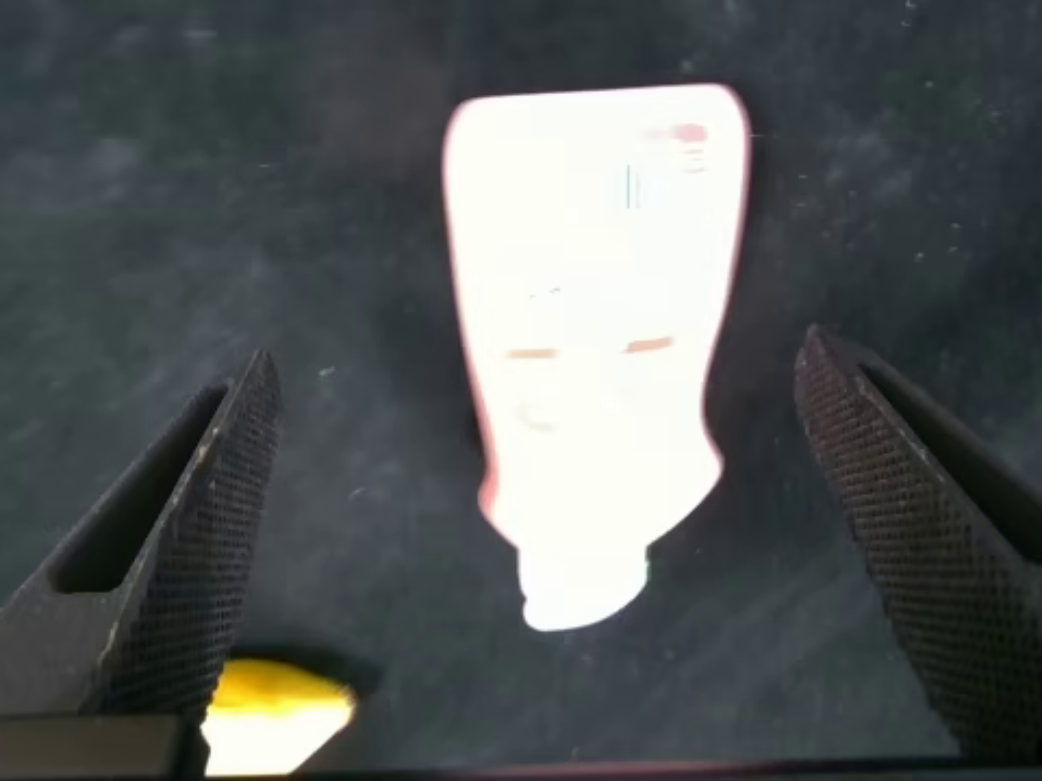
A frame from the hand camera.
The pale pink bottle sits 130 mm from the camera.
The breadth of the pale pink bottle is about 50 mm.
